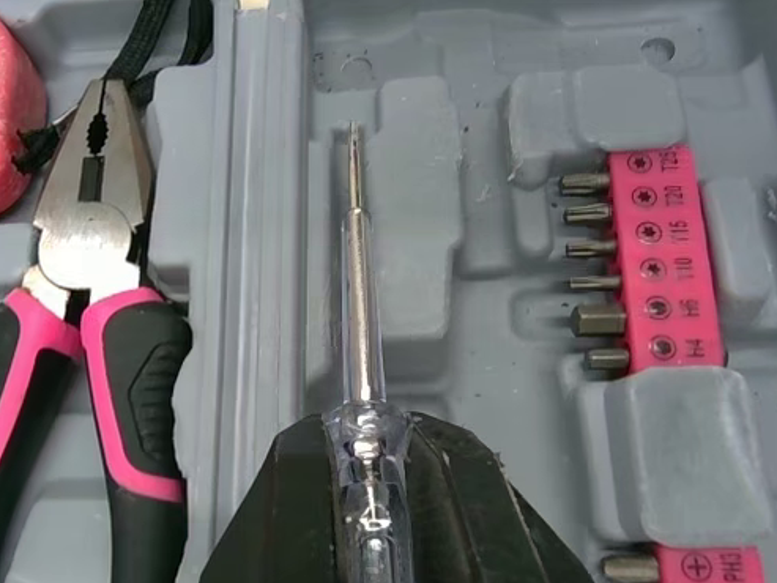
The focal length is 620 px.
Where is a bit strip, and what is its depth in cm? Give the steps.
Position in the image: (692, 347)
Opposite edges: (617, 263), (710, 254)
Span in the image = sqrt((710 - 617)^2 + (263 - 254)^2) = 93 px
Physical span: about 1.7 cm
Distance from the camera = focal length * physical span / span in the image = 620 * 1.7 / 93 = 11.3 cm
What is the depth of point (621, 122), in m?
0.125
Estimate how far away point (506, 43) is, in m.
0.146
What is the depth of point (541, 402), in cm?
12.1
